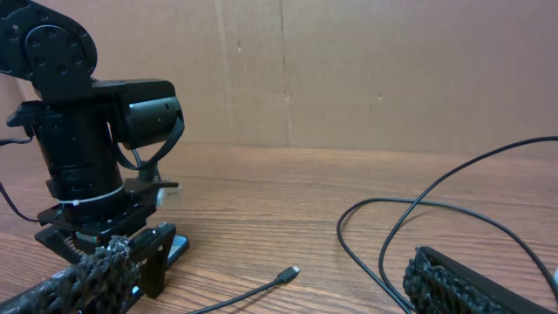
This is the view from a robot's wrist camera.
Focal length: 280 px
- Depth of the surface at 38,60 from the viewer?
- About 20.8 cm
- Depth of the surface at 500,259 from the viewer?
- About 31.7 cm
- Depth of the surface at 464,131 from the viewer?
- About 53.8 cm
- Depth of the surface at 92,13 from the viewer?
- About 67.0 cm
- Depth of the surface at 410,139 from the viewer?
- About 57.5 cm
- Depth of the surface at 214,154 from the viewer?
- About 64.6 cm
